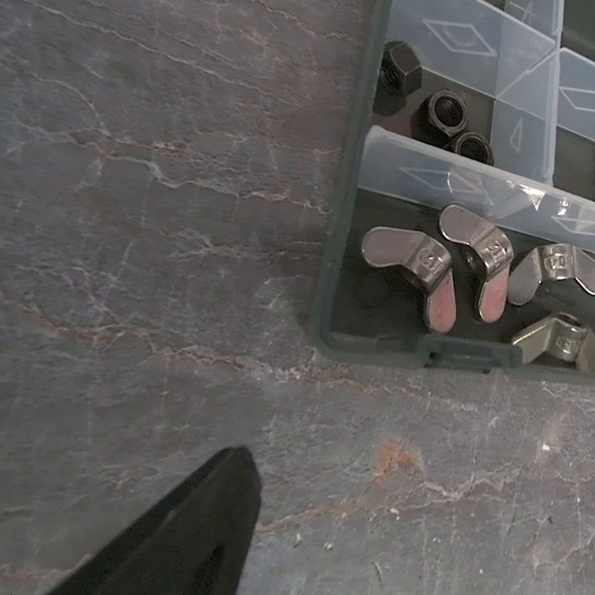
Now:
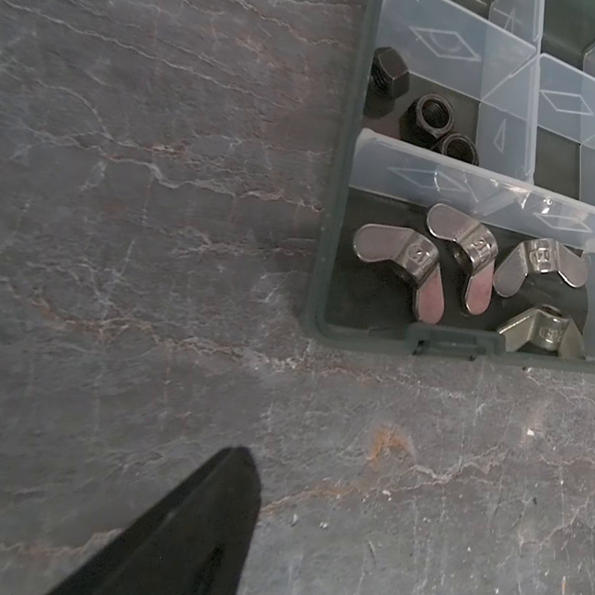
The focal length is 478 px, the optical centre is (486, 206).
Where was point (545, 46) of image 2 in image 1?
[564, 41]
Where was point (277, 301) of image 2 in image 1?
[282, 307]
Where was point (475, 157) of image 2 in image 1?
[489, 157]
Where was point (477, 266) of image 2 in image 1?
[491, 272]
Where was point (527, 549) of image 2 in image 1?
[542, 571]
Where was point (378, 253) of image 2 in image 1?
[387, 257]
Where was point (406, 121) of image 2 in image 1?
[418, 118]
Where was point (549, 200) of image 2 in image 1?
[567, 202]
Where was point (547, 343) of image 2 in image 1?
[564, 354]
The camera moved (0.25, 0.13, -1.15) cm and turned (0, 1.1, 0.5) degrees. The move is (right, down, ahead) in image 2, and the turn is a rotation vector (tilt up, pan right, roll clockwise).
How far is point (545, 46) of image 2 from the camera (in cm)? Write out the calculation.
In image 1: (564, 41)
Lens distortion: small, but non-square pixels can throw off triangulation
Estimated depth ≈ 30.4 cm
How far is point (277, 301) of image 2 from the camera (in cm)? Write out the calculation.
In image 1: (282, 307)
Lens distortion: small, but non-square pixels can throw off triangulation
Estimated depth ≈ 19.4 cm
